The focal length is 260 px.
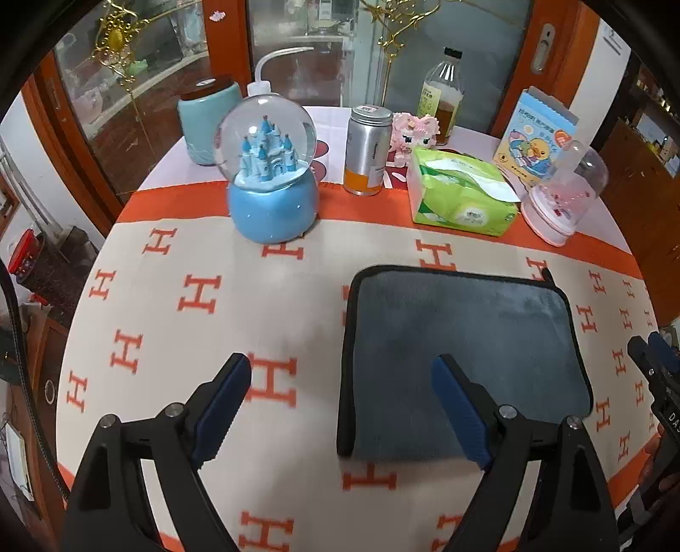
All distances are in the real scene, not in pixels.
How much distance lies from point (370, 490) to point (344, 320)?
16.2 cm

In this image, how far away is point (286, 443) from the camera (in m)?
0.19

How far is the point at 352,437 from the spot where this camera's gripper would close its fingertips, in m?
0.10

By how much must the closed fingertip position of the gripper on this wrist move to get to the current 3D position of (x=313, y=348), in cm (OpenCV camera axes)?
(-2.2, 2.0, 10.2)

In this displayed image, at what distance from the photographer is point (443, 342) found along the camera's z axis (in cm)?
22.9

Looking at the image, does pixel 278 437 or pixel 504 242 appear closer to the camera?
pixel 278 437

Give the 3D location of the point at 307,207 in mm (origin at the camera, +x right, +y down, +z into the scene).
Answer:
(-31, -83, 262)

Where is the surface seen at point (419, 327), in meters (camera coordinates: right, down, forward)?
(0.075, 0.037, 0.234)

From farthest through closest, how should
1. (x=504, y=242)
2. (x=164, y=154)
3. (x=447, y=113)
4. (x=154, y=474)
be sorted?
(x=164, y=154) > (x=447, y=113) > (x=504, y=242) > (x=154, y=474)

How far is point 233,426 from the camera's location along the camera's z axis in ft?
0.63

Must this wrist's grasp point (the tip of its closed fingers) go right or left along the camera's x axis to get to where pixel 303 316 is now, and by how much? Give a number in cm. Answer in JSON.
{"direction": "left", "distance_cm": 3.3}

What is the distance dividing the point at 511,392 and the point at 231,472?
0.27 m

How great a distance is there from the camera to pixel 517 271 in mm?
289

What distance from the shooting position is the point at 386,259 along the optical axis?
283mm

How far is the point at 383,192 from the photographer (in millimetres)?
338

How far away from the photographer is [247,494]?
0.16 meters

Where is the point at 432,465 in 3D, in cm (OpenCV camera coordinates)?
(8.4, 15.8, 18.3)

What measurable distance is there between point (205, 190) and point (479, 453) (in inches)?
16.19

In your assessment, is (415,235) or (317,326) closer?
(317,326)

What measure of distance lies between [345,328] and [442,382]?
0.13 m

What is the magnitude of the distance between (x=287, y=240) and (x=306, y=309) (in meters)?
0.08

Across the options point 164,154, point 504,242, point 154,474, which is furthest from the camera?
point 164,154

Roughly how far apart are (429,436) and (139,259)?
383mm

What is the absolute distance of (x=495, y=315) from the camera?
0.25m

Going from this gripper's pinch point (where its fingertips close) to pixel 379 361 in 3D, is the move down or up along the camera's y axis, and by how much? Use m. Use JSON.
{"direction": "down", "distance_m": 0.028}

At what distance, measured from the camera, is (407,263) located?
283 millimetres

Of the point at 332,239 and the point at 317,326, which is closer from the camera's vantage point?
the point at 317,326
